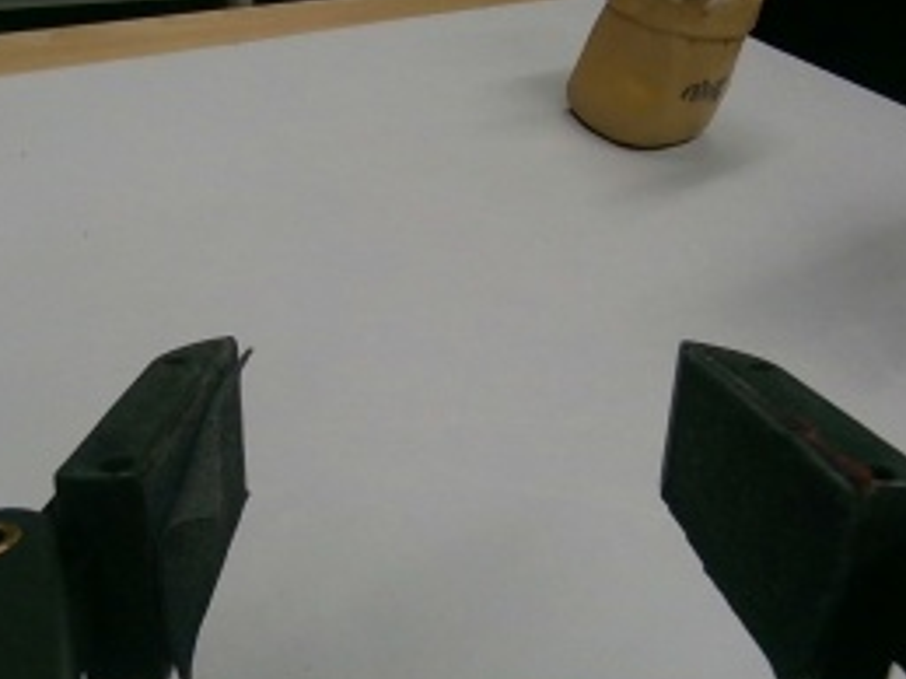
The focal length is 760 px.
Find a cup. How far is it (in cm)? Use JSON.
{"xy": [662, 54], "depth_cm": 37.3}
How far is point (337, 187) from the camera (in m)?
0.337
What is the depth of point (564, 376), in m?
0.267
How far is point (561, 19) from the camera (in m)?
0.553
